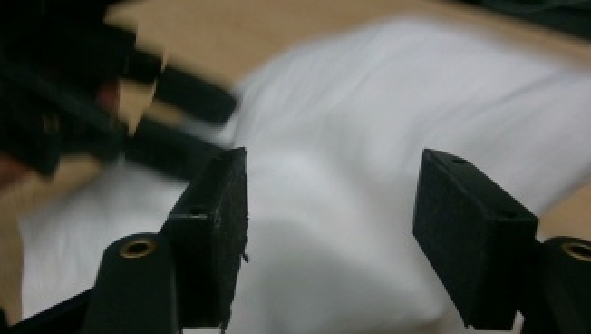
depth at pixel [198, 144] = 167 millimeters.
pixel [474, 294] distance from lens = 73 millimeters.
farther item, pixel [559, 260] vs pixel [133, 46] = Pixel [133, 46].
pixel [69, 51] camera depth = 172 millimeters.
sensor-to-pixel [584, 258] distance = 64 millimeters.
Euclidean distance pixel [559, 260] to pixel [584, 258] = 5 millimeters.
